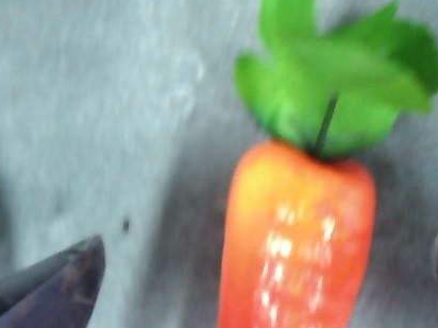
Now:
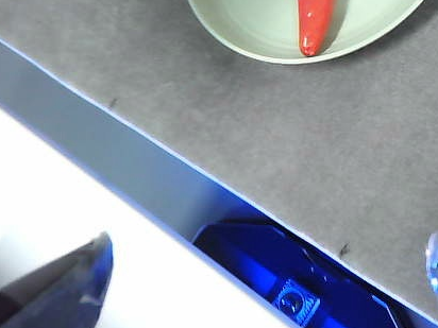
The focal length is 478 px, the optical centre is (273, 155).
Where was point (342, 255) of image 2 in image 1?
out of view
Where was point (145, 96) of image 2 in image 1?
out of view
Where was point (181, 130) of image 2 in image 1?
out of view
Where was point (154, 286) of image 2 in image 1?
out of view
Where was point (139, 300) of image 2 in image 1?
out of view
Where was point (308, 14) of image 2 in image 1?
out of view
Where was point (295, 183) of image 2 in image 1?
out of view
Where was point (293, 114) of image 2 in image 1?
out of view
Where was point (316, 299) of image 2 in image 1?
out of view
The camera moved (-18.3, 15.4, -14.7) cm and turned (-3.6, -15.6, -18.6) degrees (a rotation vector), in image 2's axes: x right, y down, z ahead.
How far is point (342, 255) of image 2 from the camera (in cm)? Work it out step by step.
Same point in image 1: out of view, so can't triangulate
Estimated depth: about 30.8 cm
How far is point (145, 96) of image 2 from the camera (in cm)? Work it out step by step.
Same point in image 1: out of view, so can't triangulate
Estimated depth: about 38.0 cm
